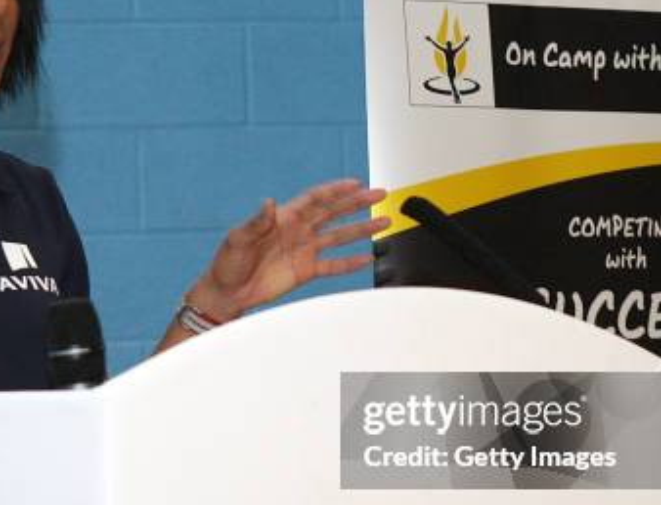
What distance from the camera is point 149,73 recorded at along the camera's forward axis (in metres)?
6.66

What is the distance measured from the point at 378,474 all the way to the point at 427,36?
4298 millimetres

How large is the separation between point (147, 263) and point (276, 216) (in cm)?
333

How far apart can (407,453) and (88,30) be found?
471 centimetres

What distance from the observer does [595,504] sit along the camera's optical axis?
6.89 ft

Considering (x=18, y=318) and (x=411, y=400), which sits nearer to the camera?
(x=411, y=400)

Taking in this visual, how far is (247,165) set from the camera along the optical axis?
6.71m

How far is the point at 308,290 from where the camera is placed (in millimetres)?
6759

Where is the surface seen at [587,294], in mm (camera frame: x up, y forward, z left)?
(-78, 6293, -474)

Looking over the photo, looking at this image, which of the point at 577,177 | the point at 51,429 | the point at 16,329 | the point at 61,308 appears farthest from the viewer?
the point at 577,177

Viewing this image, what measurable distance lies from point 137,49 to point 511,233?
2.93ft

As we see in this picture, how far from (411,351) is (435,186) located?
13.8 ft

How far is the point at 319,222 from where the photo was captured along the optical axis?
335 centimetres

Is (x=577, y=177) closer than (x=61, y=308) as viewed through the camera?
No

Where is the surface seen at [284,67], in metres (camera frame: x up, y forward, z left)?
(0.37, 6.75, 0.09)

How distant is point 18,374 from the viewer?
323cm

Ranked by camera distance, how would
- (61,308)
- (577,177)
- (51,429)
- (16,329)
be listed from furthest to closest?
(577,177) > (16,329) > (61,308) > (51,429)

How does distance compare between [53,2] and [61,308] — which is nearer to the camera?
[61,308]

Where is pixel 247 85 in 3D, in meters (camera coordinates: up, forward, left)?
(0.33, 6.73, 0.16)

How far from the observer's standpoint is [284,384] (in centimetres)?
188

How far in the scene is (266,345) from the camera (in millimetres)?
1874

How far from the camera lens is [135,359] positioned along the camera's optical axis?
21.5ft

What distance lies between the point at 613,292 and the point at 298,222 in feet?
9.98
